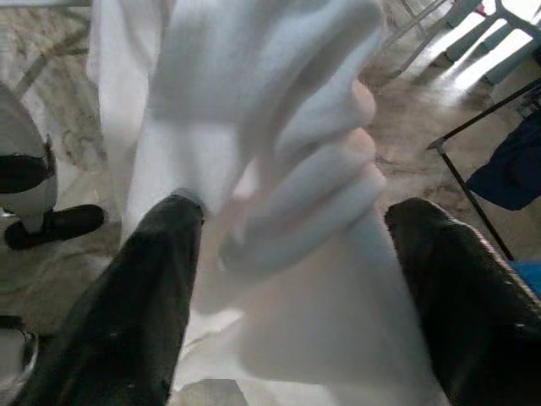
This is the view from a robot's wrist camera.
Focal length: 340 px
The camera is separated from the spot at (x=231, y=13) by 0.078 meters.
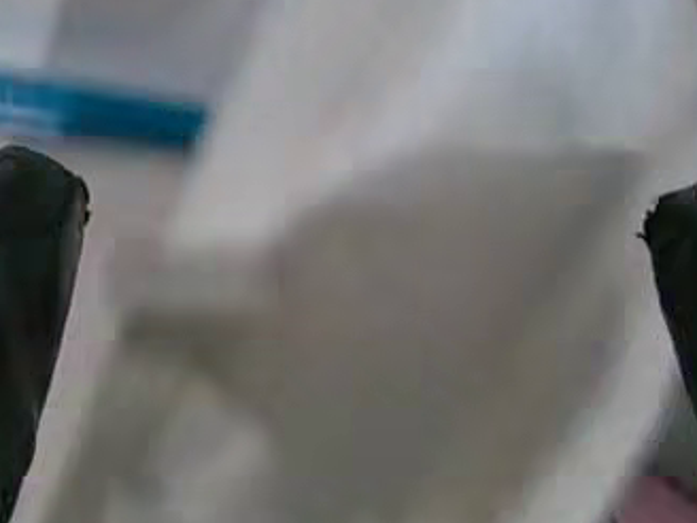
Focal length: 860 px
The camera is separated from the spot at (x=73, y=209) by 0.090 meters.
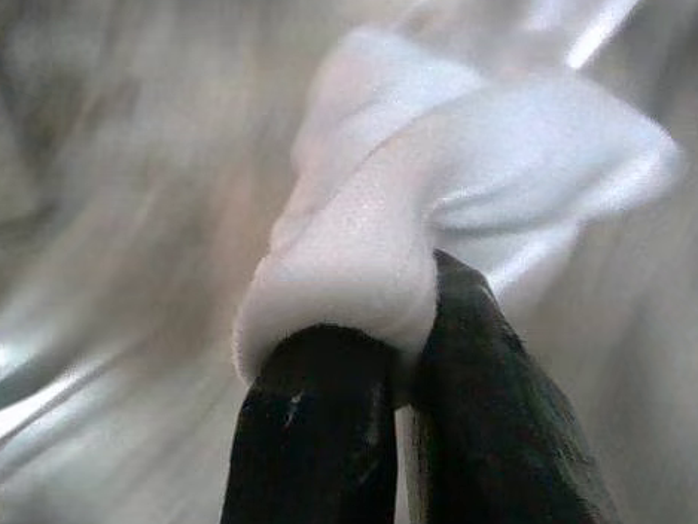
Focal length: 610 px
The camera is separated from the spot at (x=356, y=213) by 0.072 meters.
